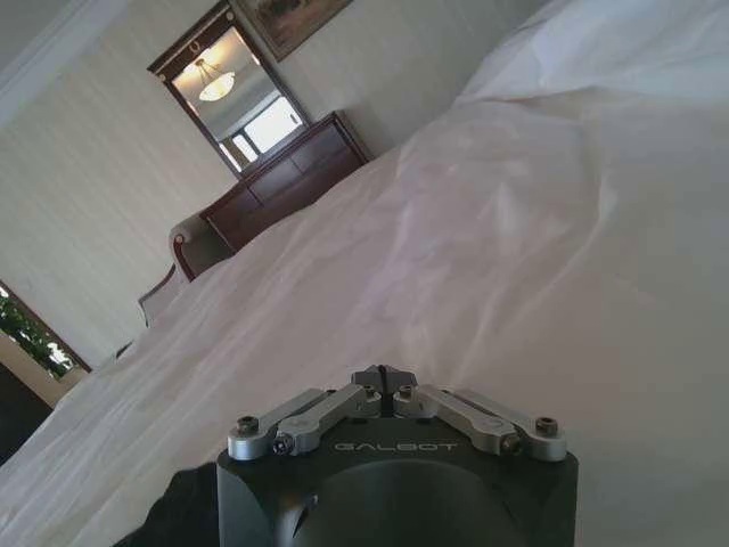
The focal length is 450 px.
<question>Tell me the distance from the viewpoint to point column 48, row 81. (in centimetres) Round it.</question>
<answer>321 centimetres from the camera.</answer>
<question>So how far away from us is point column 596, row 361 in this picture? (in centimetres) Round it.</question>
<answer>Point column 596, row 361 sits about 17 centimetres away.</answer>
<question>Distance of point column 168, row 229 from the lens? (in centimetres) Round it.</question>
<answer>357 centimetres.</answer>
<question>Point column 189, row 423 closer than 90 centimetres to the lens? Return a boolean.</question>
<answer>True</answer>
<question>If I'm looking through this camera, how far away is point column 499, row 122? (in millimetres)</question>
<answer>Its depth is about 625 millimetres.</answer>
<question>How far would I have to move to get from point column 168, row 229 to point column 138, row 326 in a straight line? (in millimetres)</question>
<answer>approx 960 millimetres</answer>
